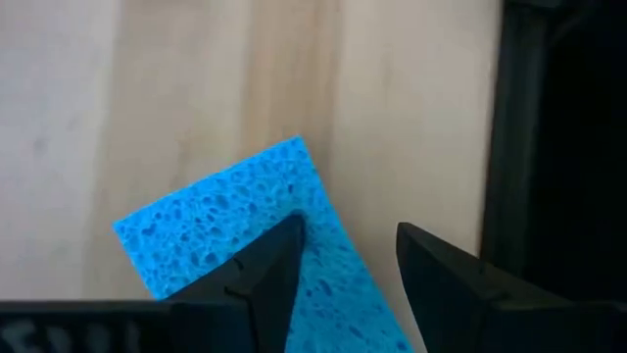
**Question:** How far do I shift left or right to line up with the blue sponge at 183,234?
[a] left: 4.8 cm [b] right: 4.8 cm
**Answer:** a

